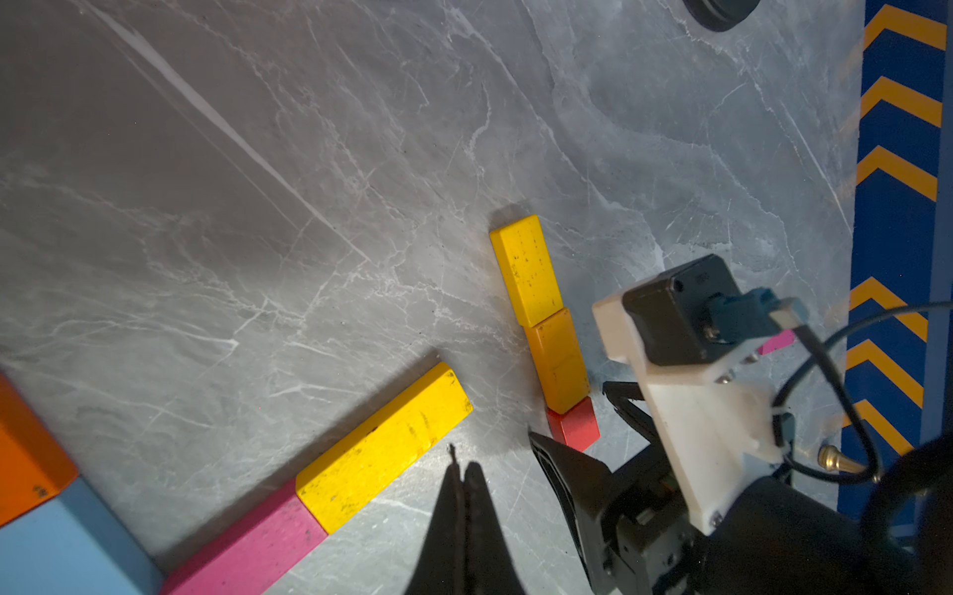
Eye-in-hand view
Query: how much do we shift the wrist sideways to center the fingers on the red block at pixel (x=574, y=428)
Options: left 7.3 cm | right 7.3 cm
Result: right 7.3 cm
